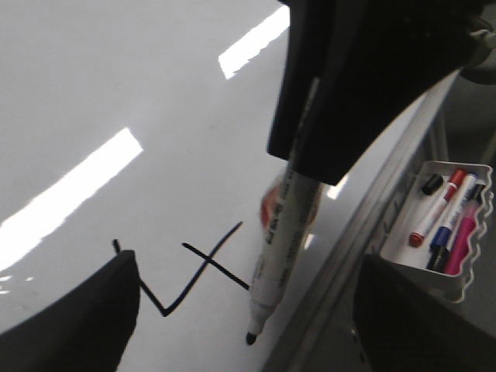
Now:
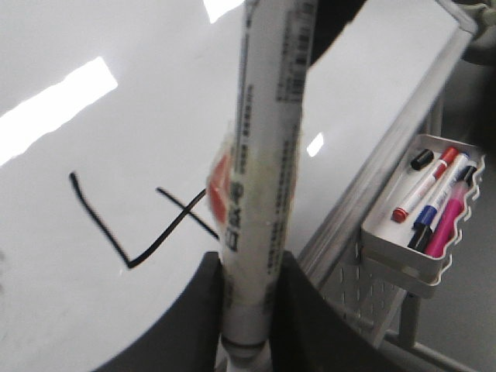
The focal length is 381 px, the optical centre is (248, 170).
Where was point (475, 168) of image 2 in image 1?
[484, 186]
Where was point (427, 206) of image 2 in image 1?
[441, 228]
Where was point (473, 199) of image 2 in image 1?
[486, 215]
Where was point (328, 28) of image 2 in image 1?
moved
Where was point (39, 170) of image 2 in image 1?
[86, 241]
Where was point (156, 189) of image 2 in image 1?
[182, 244]
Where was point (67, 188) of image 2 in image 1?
[110, 253]
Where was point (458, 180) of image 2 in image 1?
[468, 200]
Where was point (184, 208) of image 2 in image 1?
[206, 258]
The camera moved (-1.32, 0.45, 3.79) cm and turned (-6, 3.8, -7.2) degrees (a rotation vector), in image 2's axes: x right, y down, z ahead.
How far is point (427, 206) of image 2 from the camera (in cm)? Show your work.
Same point in image 1: (441, 228)
Lens distortion: small
Corrected for the turn = (441, 228) rotated by (6, -3.8, 7.2) degrees = (402, 208)
Parallax in x = 402 - 427 = -25 px
Pixels from centre = 402 - 248 = 154 px
Depth = (focal length * move right - pixels from centre * move ahead) / parallax = (381 * (-1.32) - 154 * 3.79) / (-25) = (-502.92 - 583.66) / (-25) = -1086.58 / (-25) = 43.5 cm
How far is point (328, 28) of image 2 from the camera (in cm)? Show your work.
Same point in image 1: it moved, so can't triangulate
Depth ~ 11.5 cm
